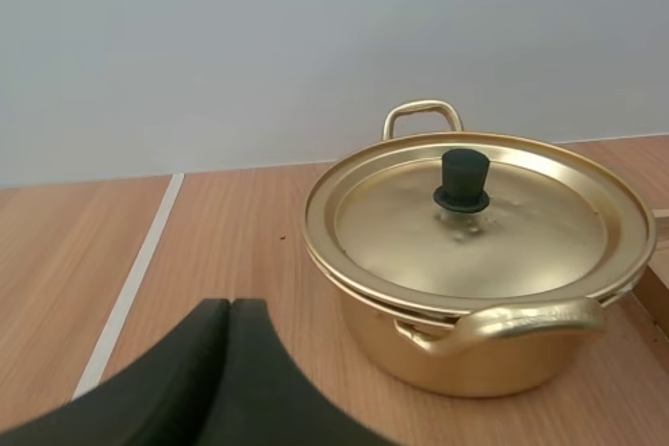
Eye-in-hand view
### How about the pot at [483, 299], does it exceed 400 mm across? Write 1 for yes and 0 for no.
0

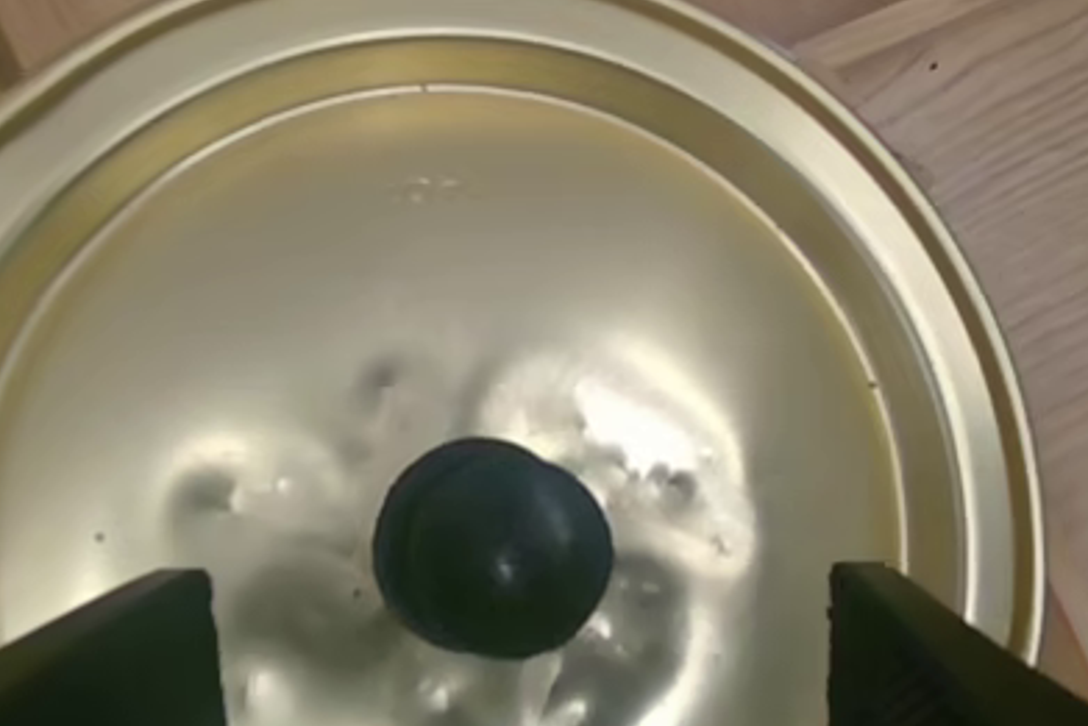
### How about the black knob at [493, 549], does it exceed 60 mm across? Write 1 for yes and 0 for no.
0

